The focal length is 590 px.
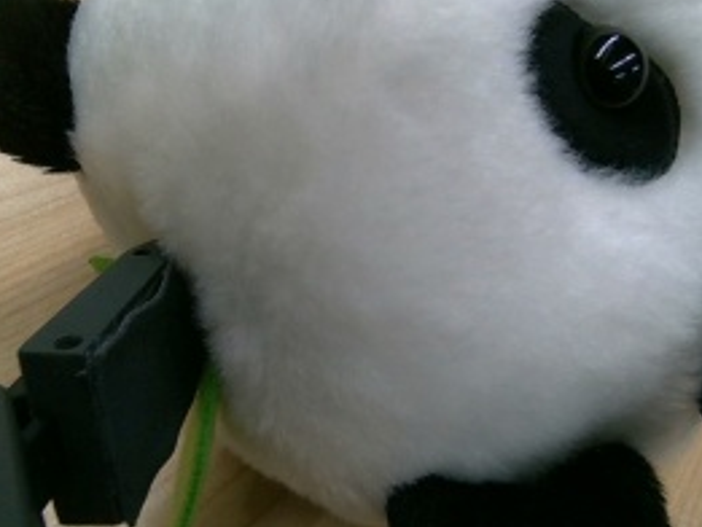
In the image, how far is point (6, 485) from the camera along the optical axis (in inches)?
2.03

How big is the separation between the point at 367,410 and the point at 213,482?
0.205 ft

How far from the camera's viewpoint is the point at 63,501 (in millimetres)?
68

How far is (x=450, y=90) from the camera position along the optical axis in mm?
69

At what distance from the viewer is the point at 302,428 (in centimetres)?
7.6

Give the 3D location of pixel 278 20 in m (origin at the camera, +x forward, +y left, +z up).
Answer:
(0.074, 0.009, 0.031)

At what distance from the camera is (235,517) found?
0.115 meters

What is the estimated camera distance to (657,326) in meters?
0.067

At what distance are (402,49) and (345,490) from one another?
0.056m

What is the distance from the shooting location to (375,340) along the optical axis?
6.9 centimetres

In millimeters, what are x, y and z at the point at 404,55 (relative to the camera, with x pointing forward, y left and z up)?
(68, -6, 25)

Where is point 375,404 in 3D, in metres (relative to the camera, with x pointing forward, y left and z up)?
(0.069, -0.003, -0.017)

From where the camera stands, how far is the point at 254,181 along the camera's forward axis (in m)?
0.077

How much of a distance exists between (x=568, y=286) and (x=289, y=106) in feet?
0.134

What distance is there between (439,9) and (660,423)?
5.9 centimetres

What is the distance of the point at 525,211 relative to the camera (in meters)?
0.067

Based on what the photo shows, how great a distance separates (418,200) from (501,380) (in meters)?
0.024

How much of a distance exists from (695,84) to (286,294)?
0.054 meters
